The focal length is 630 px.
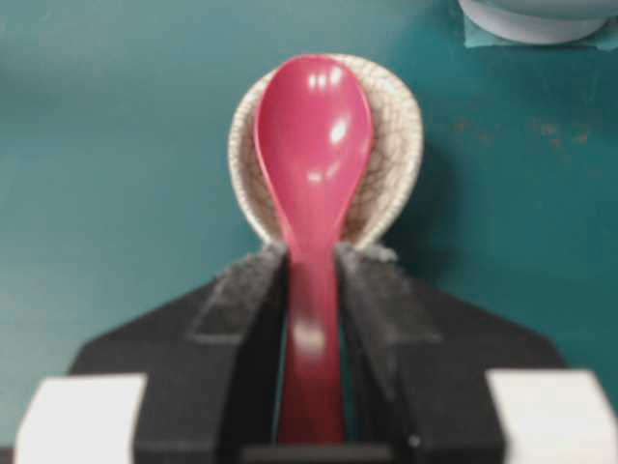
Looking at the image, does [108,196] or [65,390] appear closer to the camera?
[65,390]

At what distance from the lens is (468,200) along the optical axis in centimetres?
22.3

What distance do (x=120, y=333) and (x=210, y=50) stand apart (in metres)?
0.210

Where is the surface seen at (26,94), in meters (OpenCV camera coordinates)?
(-0.121, -0.064, 0.272)

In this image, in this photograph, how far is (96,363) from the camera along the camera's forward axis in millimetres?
84

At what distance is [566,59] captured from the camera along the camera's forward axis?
26.1cm

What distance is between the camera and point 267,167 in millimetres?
199

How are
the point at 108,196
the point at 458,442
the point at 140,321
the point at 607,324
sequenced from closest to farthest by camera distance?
the point at 458,442, the point at 140,321, the point at 607,324, the point at 108,196

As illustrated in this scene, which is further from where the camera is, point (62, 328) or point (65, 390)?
point (62, 328)

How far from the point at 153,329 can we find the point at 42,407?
23 millimetres

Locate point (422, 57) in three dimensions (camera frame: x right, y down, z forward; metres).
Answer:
(0.050, -0.078, 0.268)

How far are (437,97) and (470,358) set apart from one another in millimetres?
187

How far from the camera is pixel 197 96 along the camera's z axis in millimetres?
264

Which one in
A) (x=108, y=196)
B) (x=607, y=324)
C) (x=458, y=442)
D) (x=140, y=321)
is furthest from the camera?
(x=108, y=196)

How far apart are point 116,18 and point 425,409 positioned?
0.275 meters

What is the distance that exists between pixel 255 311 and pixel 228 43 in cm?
20.0

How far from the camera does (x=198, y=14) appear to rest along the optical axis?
296 millimetres

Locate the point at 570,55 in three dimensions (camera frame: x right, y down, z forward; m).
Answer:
(0.111, -0.078, 0.262)

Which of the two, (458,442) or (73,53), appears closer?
(458,442)

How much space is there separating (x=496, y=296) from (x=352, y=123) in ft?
0.240

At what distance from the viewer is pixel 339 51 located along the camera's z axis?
274 mm

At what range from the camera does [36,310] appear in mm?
210

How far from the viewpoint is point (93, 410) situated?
0.078 m
